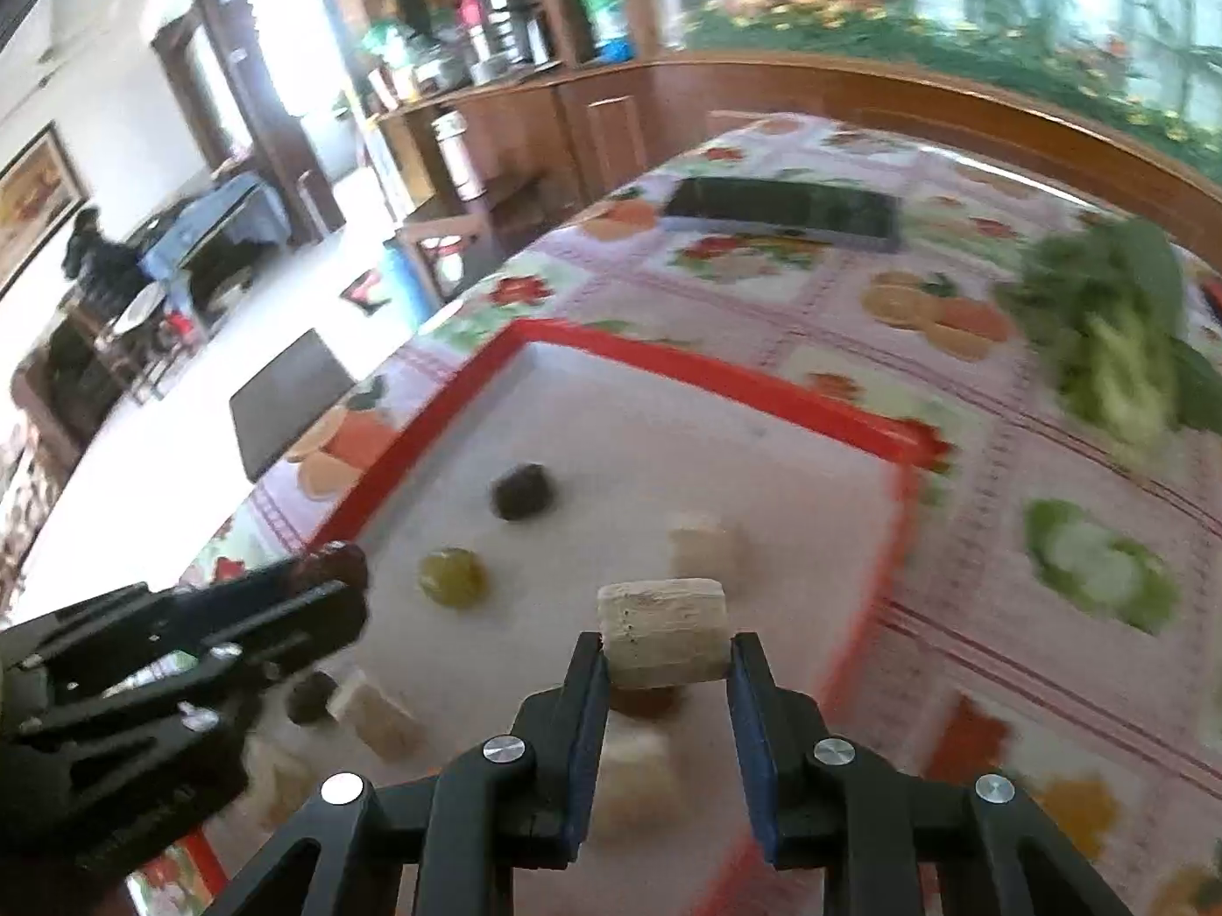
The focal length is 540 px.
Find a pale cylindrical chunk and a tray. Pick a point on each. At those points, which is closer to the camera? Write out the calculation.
Pale cylindrical chunk: pixel (663, 628), depth ≈ 11.3 cm
Tray: pixel (639, 430), depth ≈ 23.4 cm
Comparison: 11.3 < 23.4
Answer: pale cylindrical chunk
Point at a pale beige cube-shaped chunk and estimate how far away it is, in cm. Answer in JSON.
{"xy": [381, 722], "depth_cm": 15.6}
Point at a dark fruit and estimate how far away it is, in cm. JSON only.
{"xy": [522, 493], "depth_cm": 21.0}
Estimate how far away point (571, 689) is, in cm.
9.7
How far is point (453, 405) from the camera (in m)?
0.241
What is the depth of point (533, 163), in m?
1.212
